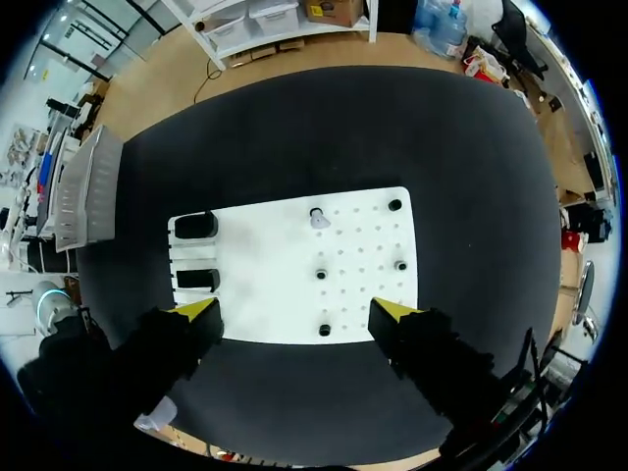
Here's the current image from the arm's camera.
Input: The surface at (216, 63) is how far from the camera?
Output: About 108.4cm
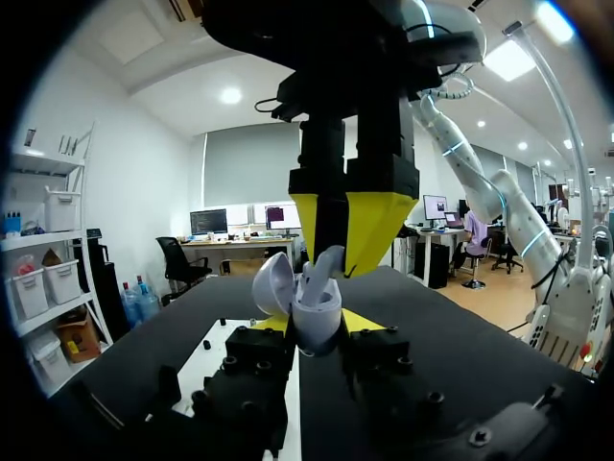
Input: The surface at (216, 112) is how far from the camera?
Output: About 212.9cm
